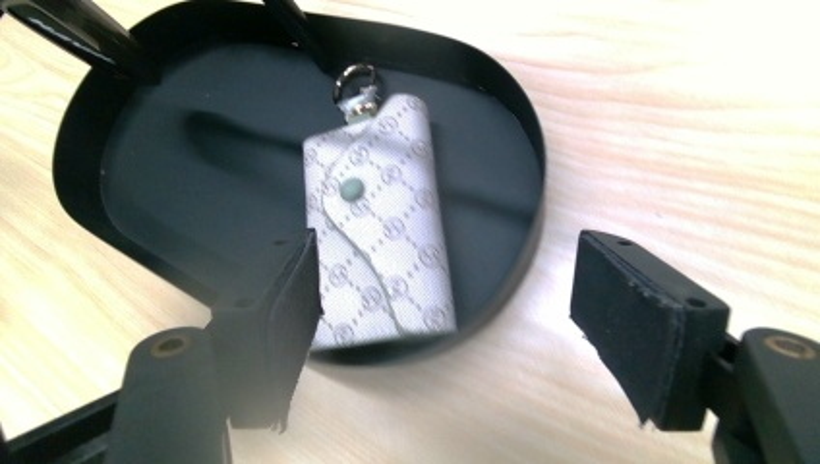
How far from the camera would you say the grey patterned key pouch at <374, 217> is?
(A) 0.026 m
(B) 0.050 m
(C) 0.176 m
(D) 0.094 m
C
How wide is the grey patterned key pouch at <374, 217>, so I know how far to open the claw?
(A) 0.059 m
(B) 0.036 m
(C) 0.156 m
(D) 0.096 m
A
